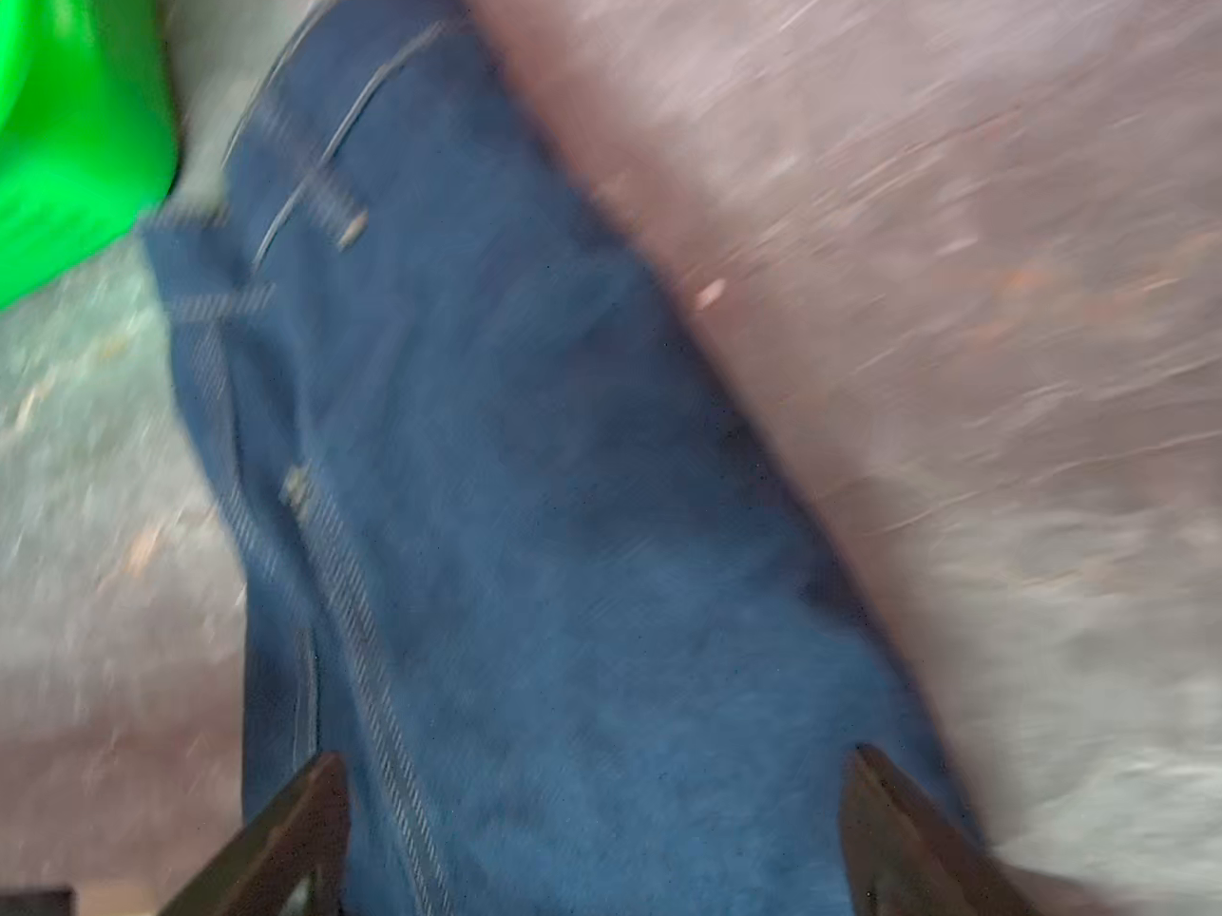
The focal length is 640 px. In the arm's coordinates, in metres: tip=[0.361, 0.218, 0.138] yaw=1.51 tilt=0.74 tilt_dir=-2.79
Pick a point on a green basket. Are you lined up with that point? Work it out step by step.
Green basket: at (55, 155)
Spot straight below the gripper: (710, 663)
Error right in the picture ≈ -0.245 m
Error up in the picture ≈ 0.183 m
Picture right, in the arm's axes = (cos(yaw), sin(yaw)) = (cos(1.51), sin(1.51)) = (0.061, 0.998)
Picture up, in the arm's axes = (-sin(yaw), cos(yaw)) = (-0.998, 0.061)
Move = error right × picture right + error up × picture up = -0.245 × (0.061, 0.998) + 0.183 × (-0.998, 0.061) = (-0.198, -0.233) m
Target = tip + move = (0.361, 0.218) + (-0.198, -0.233) = (0.163, -0.015) m
Distance to move = √((-0.198)² + (-0.233)²) = 0.306 m
Lined up (within 0.02 m)? 0.306 ≥ 0.02, so no
